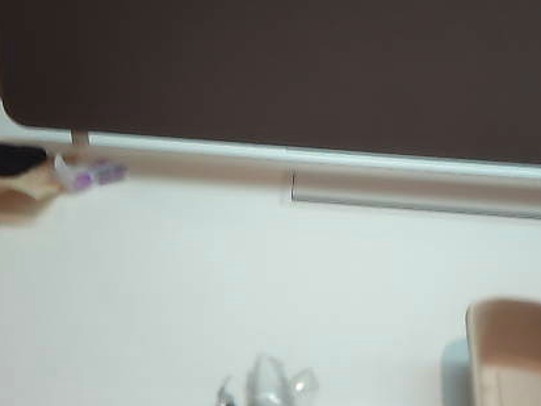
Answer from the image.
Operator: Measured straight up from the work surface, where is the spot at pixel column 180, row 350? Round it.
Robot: It's 0.00 m up.
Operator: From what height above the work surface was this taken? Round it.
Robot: It's 0.32 m up.
